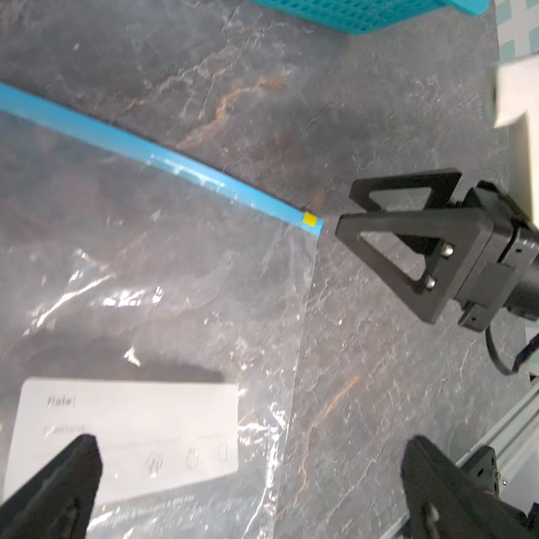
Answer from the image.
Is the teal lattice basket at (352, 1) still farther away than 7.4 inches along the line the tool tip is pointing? Yes.
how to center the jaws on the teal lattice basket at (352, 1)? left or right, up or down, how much 3.4 inches to the right and 5.6 inches up.
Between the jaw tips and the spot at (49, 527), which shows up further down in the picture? The spot at (49, 527).
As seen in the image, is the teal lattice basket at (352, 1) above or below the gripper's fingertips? Above.
